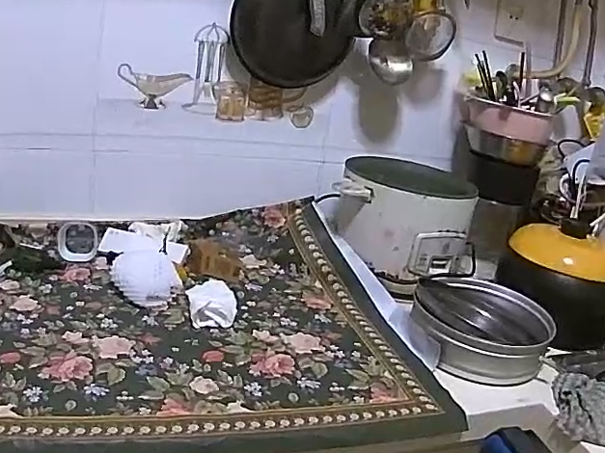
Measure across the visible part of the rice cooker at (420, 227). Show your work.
Actual size ≈ 22.3 cm
Edges: (335, 221), (467, 231)
Size in pixels = √((467 − 335)² + (231 − 221)²) = 132 px
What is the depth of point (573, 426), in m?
0.637
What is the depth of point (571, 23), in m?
1.037
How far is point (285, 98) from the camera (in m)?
1.038
